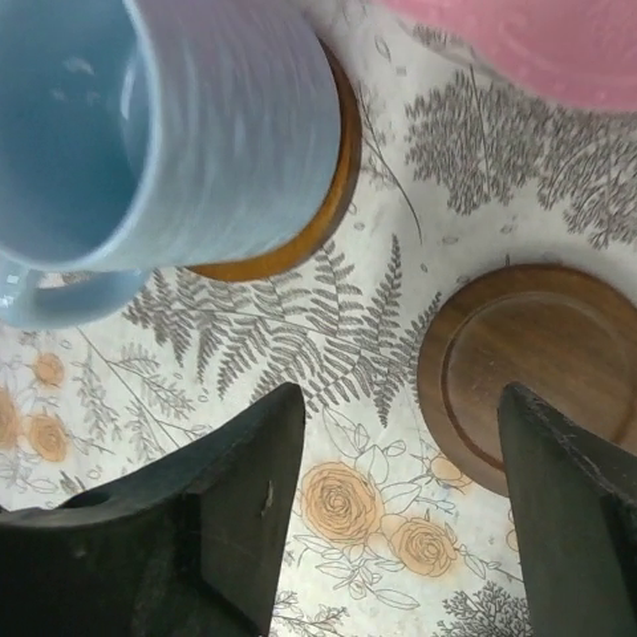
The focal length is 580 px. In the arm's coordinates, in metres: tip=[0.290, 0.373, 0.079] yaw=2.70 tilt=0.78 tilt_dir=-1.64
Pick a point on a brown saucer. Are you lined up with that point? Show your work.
Brown saucer: at (536, 325)
Spot straight below the gripper: (468, 343)
Error right in the picture ≈ 0.025 m
Error up in the picture ≈ 0.008 m
Picture right, in the arm's axes = (cos(yaw), sin(yaw)) = (cos(2.70), sin(2.70)) = (-0.904, 0.427)
Picture up, in the arm's axes = (-sin(yaw), cos(yaw)) = (-0.427, -0.904)
Move = error right × picture right + error up × picture up = 0.025 × (-0.904, 0.427) + 0.008 × (-0.427, -0.904) = (-0.026, 0.003) m
New position = tip + move = (0.290, 0.373) + (-0.026, 0.003) = (0.264, 0.376) m
Distance to move = √((-0.026)² + 0.003²) = 0.026 m
Lined up (within 0.02 m)? 0.026 ≥ 0.02, so no
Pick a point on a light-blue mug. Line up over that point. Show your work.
Light-blue mug: at (130, 118)
Spot straight below the gripper: (468, 343)
Error right in the picture ≈ -0.122 m
Error up in the picture ≈ 0.085 m
Picture right, in the arm's axes = (cos(yaw), sin(yaw)) = (cos(2.70), sin(2.70)) = (-0.904, 0.427)
Picture up, in the arm's axes = (-sin(yaw), cos(yaw)) = (-0.427, -0.904)
Move = error right × picture right + error up × picture up = -0.122 × (-0.904, 0.427) + 0.085 × (-0.427, -0.904) = (0.074, -0.129) m
New position = tip + move = (0.290, 0.373) + (0.074, -0.129) = (0.364, 0.244) m
Distance to move = √(0.074² + (-0.129)²) = 0.149 m
Lined up already (within 0.02 m)? 0.149 ≥ 0.02, so no
